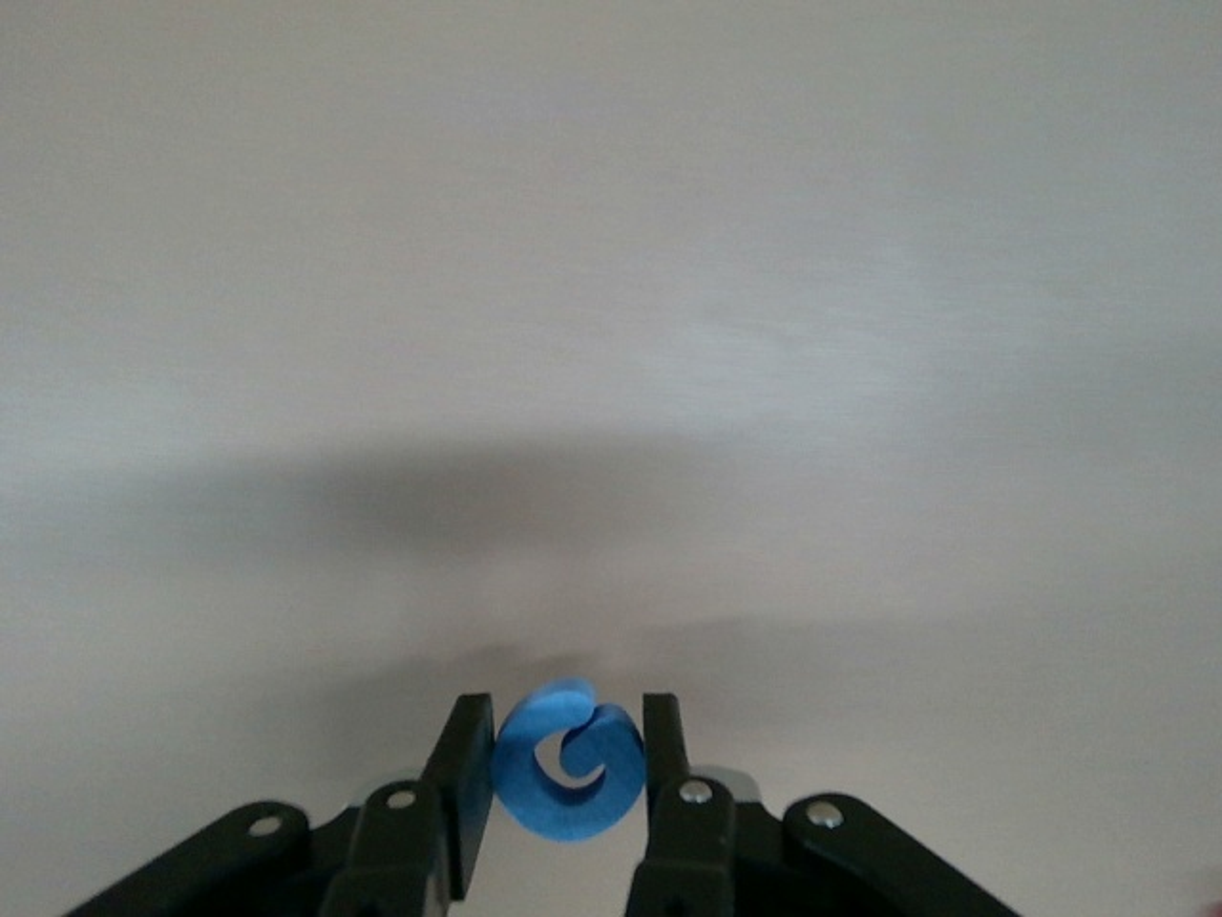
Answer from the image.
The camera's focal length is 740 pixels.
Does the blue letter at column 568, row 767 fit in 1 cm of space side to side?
No

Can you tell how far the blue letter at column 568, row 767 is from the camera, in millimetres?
149 mm

